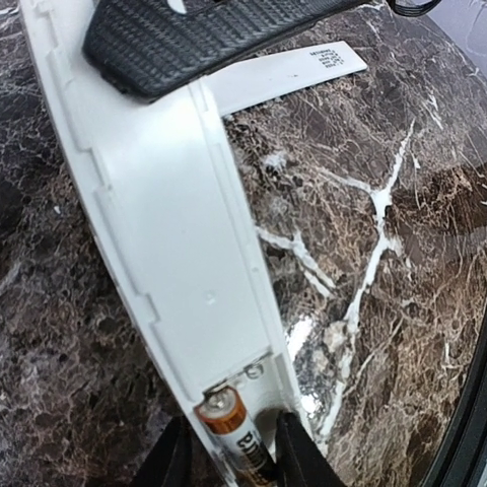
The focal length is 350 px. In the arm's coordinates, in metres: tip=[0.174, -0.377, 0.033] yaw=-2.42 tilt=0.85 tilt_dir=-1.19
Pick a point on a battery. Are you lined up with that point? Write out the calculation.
Battery: pixel (224, 415)
Going straight down, the gripper lands at: (234, 429)
Gap right in the image ~ -0.012 m
Gap up in the image ~ 0.008 m
Image right, in the arm's axes = (cos(yaw), sin(yaw)) = (cos(-2.42), sin(-2.42)) = (-0.751, -0.661)
Image up, in the arm's axes = (-sin(yaw), cos(yaw)) = (0.661, -0.751)
Move = gap right * image right + gap up * image up = -0.012 * (-0.751, -0.661) + 0.008 * (0.661, -0.751) = (0.014, 0.002) m
New position = tip + move = (0.174, -0.377) + (0.014, 0.002) = (0.188, -0.375) m
Distance to move = sqrt(0.014**2 + 0.002**2) = 0.014 m
Lined up (within 0.02 m)? 0.014 < 0.02, so yes
